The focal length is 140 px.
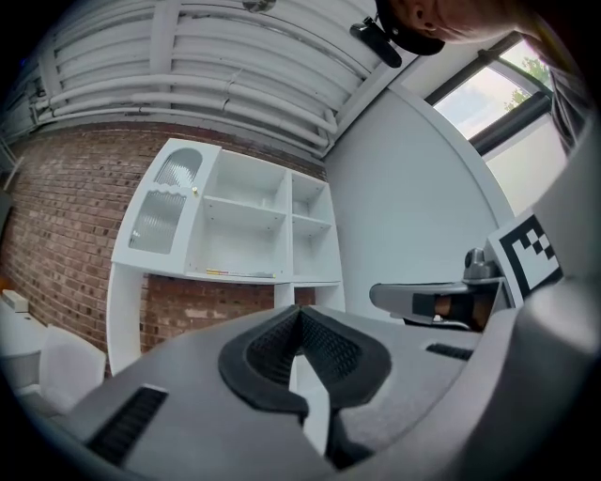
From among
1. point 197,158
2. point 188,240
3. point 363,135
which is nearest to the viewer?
point 188,240

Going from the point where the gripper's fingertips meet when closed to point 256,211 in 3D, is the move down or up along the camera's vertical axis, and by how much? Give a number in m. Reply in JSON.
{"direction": "up", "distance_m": 0.187}

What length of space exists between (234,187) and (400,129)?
1.319m

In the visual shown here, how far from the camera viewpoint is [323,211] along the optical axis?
0.944 meters

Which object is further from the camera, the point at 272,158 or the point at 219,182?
the point at 272,158

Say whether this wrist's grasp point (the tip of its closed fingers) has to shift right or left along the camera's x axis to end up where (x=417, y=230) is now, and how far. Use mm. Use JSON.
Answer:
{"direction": "right", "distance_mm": 683}

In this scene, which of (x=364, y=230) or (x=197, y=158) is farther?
(x=364, y=230)

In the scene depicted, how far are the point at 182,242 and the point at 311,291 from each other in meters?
0.820

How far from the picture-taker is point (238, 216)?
2.287 feet

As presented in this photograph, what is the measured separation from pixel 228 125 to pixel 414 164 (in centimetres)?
156.7

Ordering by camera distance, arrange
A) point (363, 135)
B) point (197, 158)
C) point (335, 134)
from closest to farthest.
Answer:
1. point (197, 158)
2. point (363, 135)
3. point (335, 134)

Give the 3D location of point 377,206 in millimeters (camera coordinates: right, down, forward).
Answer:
(575, -249, 976)

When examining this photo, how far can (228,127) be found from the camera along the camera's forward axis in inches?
41.40

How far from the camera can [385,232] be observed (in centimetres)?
89.1

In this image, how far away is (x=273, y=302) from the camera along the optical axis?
0.842 m

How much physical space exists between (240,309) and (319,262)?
1.831 feet

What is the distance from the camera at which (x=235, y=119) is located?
97.3 centimetres

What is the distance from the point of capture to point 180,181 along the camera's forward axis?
1.574ft

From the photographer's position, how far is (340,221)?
4.309ft

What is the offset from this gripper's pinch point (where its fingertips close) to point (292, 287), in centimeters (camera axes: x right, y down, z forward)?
(-4.3, 15.8, 48.5)

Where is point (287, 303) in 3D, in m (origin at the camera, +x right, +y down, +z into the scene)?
(-0.056, 0.287, 0.593)

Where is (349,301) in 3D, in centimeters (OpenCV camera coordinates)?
(39.7, 50.1, 105.7)

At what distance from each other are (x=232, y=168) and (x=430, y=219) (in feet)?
3.919

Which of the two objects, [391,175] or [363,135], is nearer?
[391,175]

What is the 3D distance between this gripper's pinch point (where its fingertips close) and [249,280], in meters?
0.466

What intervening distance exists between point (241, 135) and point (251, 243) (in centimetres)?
113.3

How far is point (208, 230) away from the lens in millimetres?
715
